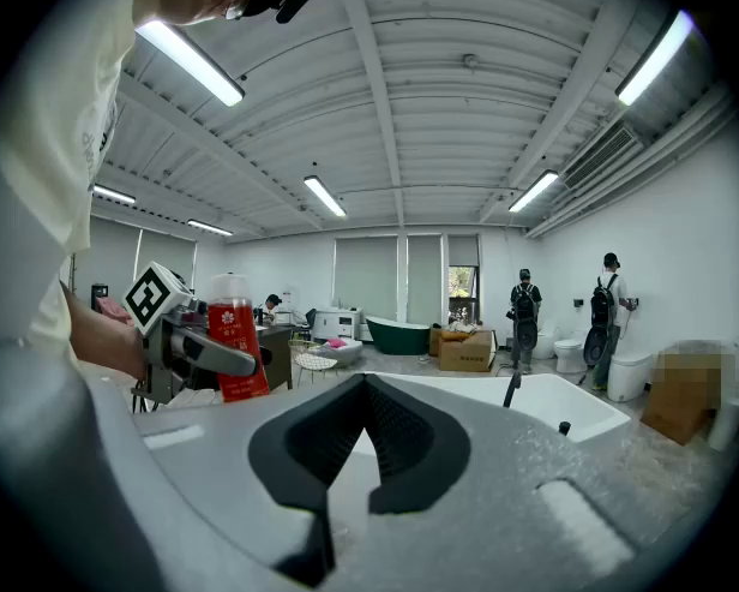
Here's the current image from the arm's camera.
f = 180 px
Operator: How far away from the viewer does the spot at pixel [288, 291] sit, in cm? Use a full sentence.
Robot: The distance from the camera to the spot at pixel [288, 291] is 433.9 cm.
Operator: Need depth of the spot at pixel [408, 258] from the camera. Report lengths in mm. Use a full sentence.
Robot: The distance from the camera to the spot at pixel [408, 258] is 3861 mm.
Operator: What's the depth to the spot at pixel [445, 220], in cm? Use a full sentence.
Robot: The distance from the camera to the spot at pixel [445, 220] is 337.5 cm.
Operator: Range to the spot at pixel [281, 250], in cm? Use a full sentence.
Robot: In this image, the depth of the spot at pixel [281, 250] is roughly 441.0 cm.
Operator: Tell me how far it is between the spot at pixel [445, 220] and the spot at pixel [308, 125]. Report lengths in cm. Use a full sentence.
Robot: The segment joining the spot at pixel [445, 220] and the spot at pixel [308, 125] has a length of 294.6 cm.
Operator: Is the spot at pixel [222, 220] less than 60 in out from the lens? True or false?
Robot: False
